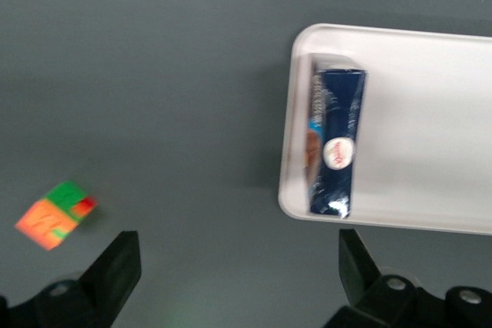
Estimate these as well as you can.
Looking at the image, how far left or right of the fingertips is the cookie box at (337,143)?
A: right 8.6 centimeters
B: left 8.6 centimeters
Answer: A
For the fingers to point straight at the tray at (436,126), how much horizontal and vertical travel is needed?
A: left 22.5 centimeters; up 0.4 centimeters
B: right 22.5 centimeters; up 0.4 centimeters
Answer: B
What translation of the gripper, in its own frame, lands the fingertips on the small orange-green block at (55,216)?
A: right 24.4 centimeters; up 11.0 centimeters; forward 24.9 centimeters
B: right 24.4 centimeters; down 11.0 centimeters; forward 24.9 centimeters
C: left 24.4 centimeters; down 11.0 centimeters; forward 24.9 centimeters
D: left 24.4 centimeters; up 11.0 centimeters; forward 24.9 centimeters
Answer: C
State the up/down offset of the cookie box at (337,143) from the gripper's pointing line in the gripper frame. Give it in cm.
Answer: Up 0.3 centimeters.
